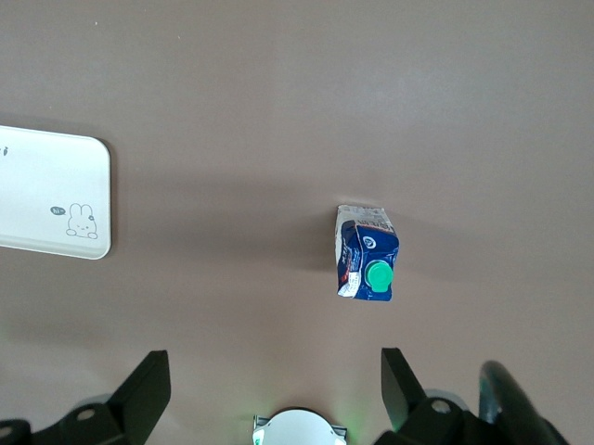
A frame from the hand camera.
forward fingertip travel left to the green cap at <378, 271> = 251 mm
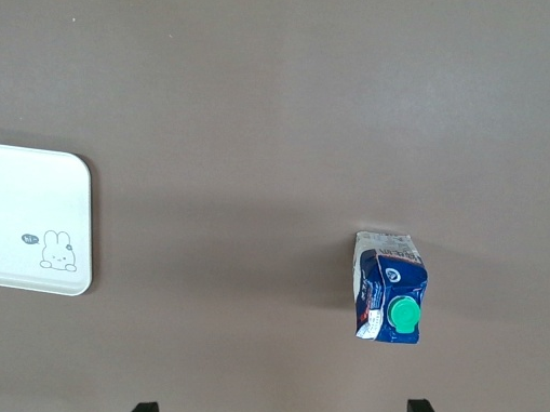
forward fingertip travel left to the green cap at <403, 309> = 250 mm
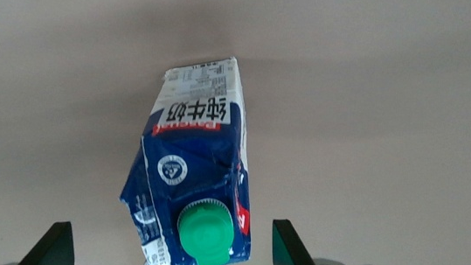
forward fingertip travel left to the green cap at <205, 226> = 23 mm
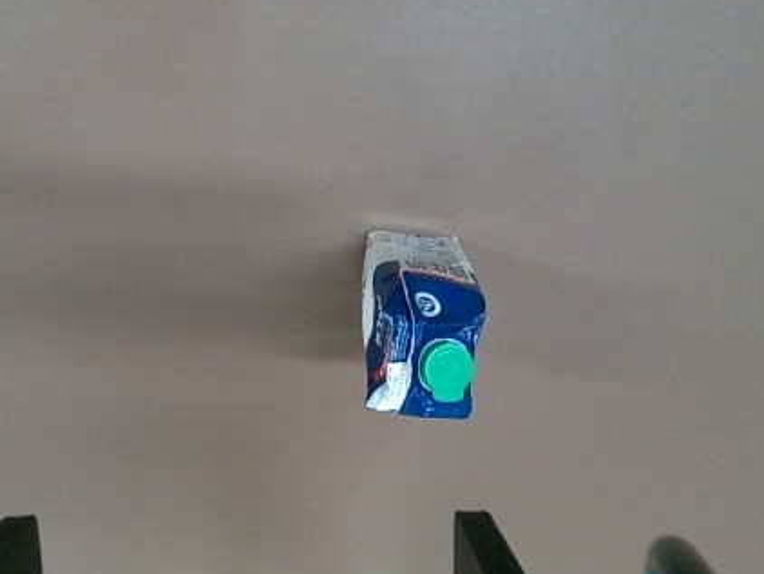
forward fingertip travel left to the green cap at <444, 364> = 249 mm
